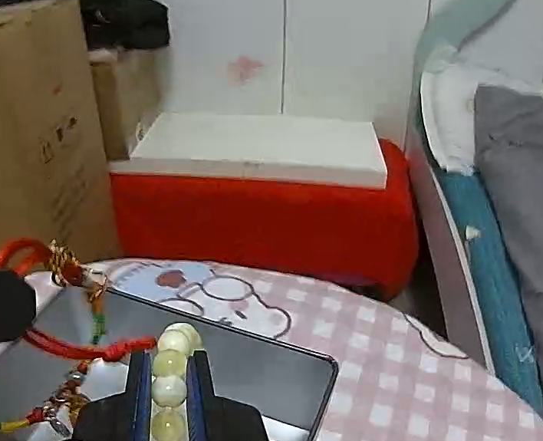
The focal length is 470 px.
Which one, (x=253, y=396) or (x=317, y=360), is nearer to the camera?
(x=317, y=360)

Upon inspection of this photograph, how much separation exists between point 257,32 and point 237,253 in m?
0.599

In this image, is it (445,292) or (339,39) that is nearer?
(445,292)

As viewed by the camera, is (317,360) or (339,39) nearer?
(317,360)

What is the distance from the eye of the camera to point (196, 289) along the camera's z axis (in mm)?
315

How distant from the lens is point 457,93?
1.136 metres

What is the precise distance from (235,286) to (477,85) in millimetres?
1064

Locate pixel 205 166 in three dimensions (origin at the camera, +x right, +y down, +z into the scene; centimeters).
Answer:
(-15.7, -12.9, 113.0)

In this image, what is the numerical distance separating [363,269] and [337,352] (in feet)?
3.112

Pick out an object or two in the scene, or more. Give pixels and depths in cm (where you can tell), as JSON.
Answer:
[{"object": "tray", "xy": [288, 383], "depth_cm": 21.7}, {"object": "cream bead bracelet", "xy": [172, 406]}, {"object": "red storage stool", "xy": [259, 206], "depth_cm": 111.9}, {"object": "red cord bracelet", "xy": [74, 352]}]

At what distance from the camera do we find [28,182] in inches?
28.42

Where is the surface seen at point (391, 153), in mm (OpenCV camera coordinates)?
(343, -187, 1307)

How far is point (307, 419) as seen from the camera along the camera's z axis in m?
0.229

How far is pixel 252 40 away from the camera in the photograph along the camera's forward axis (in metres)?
1.246

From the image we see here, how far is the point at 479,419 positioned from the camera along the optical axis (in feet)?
0.801

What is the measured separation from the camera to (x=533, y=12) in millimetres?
1096

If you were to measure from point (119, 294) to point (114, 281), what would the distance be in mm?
104

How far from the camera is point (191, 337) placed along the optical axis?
0.416ft
